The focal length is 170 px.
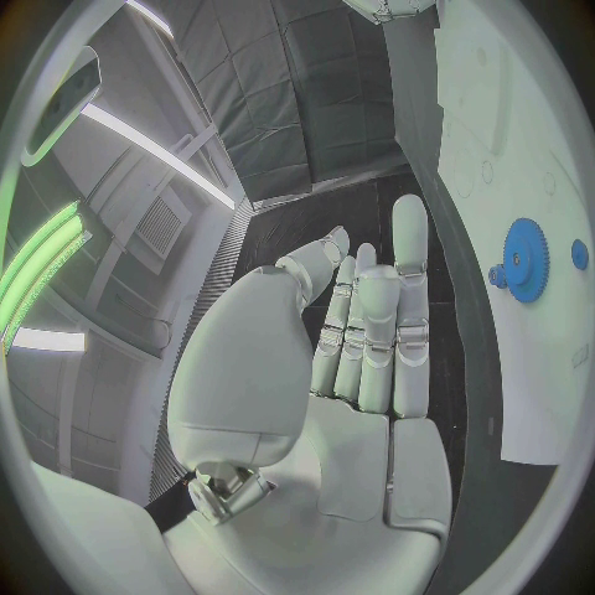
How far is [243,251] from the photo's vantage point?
4.327ft

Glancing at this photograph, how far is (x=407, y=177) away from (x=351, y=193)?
41.6cm

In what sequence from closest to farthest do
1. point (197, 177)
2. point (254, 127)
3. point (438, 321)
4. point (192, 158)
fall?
point (438, 321)
point (254, 127)
point (197, 177)
point (192, 158)

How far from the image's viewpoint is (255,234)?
134.1cm

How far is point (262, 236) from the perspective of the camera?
4.231 ft

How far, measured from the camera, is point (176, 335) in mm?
1283

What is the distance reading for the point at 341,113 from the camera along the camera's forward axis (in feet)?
2.58

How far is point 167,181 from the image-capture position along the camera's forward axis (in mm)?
1254

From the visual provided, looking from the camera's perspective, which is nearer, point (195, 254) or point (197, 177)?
point (197, 177)

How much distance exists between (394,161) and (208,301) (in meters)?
1.66

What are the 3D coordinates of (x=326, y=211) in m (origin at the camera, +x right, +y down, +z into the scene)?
(0.181, -0.484, 1.091)

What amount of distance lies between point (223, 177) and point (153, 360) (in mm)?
2192

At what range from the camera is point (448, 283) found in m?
0.60

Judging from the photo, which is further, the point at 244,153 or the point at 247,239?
the point at 247,239

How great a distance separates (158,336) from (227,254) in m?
0.99

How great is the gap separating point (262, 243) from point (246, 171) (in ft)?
1.79

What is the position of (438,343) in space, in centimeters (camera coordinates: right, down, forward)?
(56.8, 14.9, 54.4)

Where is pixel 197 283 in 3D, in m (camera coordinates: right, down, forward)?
(-1.020, -0.124, 1.482)

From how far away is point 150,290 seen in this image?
4.576 ft

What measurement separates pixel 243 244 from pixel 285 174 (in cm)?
58.9

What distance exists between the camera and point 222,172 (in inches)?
84.52

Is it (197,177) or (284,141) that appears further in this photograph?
(197,177)

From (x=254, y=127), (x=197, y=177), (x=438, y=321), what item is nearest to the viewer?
(x=438, y=321)
